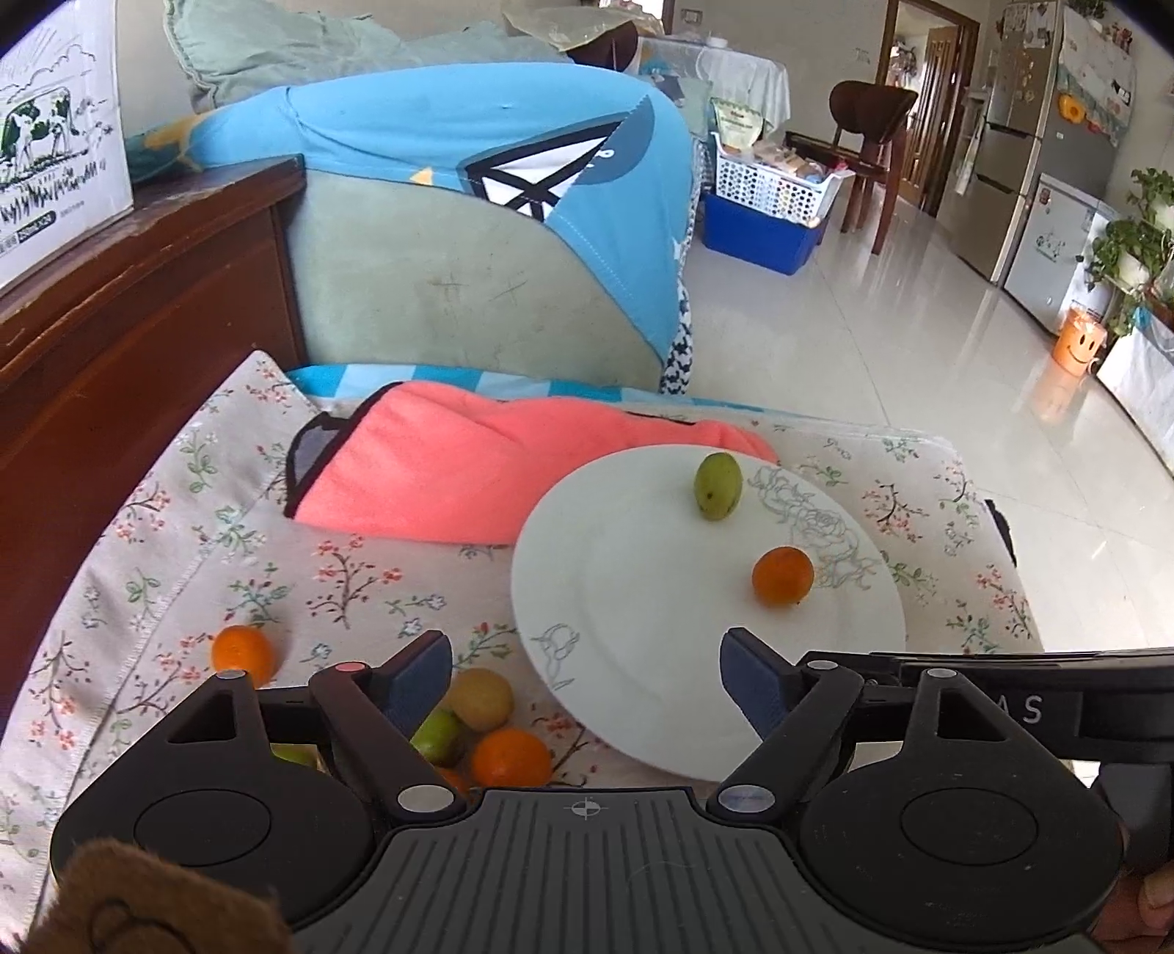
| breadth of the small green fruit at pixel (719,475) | 29mm. |
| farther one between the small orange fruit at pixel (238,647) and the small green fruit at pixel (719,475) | The small green fruit. |
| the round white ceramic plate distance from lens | 271mm. |
